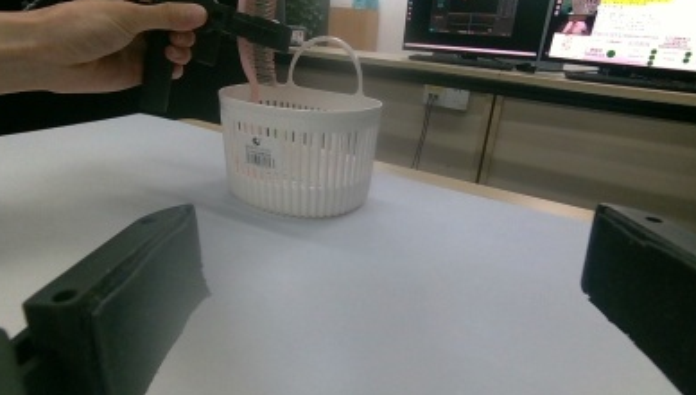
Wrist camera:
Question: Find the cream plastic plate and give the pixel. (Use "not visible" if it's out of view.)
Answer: not visible

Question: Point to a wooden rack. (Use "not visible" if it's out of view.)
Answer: not visible

Question: Give a pixel on the basket, and its distance along the optical axis in metres. (Use "not visible" if it's out of view.)
Answer: x=300, y=158, 0.33 metres

Question: Find a brush and give the pixel. (Use "not visible" if it's out of view.)
Answer: x=262, y=67

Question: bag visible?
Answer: No.

Question: i need the depth for the spot at pixel x=311, y=171
A rough figure will do.
Answer: Approx. 0.34 metres.

Question: Which object, the spot at pixel x=352, y=78 or the spot at pixel x=250, y=65, has more distance to the camera?
Answer: The spot at pixel x=352, y=78.

